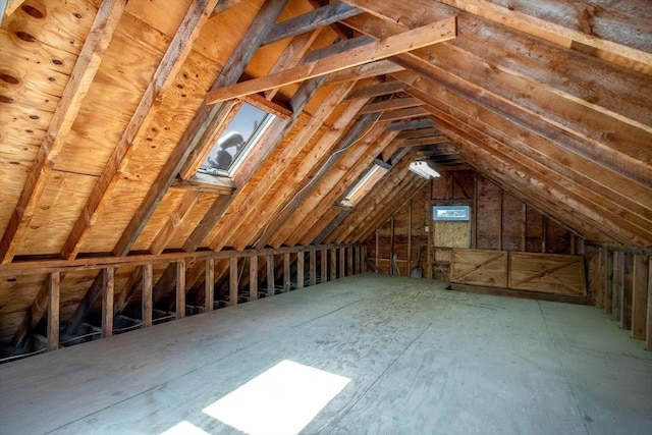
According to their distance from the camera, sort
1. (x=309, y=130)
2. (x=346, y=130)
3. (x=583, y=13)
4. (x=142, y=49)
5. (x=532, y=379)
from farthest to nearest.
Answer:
1. (x=346, y=130)
2. (x=309, y=130)
3. (x=532, y=379)
4. (x=142, y=49)
5. (x=583, y=13)

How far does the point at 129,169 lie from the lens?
2.69 m

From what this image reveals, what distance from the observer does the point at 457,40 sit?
1683mm

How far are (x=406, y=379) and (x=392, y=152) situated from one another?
13.1 feet

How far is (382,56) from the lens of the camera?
1.95m

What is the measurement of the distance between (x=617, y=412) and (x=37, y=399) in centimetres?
413

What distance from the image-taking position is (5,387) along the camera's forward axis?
2.29 metres

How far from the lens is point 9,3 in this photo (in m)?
1.23

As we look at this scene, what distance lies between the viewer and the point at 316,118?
11.1 ft

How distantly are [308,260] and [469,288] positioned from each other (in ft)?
12.7

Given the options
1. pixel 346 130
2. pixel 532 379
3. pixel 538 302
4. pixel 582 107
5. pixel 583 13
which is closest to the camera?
pixel 583 13

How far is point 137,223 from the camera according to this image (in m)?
3.16

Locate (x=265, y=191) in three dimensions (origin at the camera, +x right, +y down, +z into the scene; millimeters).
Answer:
(-776, -339, 3865)

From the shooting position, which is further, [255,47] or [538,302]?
[538,302]

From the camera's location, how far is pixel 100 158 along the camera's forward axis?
8.11 feet

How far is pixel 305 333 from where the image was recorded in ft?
11.8

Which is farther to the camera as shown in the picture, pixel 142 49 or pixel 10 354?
pixel 10 354

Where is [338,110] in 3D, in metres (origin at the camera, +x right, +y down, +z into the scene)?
(0.16, -1.33, 3.74)

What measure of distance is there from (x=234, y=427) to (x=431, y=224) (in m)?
6.97

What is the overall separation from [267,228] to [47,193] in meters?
2.97

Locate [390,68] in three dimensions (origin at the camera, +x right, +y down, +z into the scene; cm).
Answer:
(57, -131, 266)

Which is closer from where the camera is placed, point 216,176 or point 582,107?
point 582,107

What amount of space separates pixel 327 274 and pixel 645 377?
5565 mm
